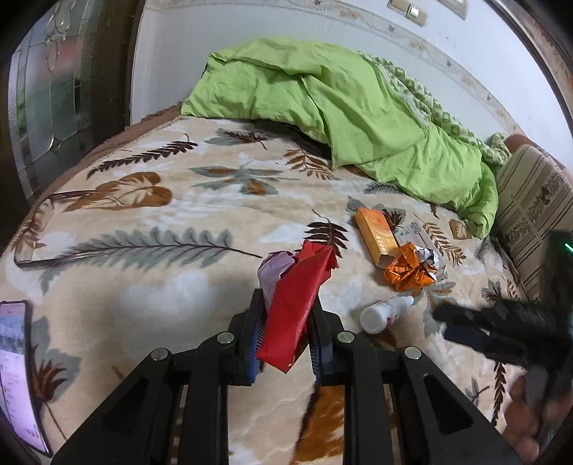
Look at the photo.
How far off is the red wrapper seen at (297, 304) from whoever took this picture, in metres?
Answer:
approx. 0.089 metres
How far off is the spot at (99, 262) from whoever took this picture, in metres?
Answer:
approx. 0.168 metres
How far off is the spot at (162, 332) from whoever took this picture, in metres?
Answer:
approx. 0.148 metres
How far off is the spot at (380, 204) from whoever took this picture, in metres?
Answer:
approx. 0.430 metres
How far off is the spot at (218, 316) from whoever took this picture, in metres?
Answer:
approx. 0.176 metres
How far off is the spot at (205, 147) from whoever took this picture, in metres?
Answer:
approx. 0.401 metres
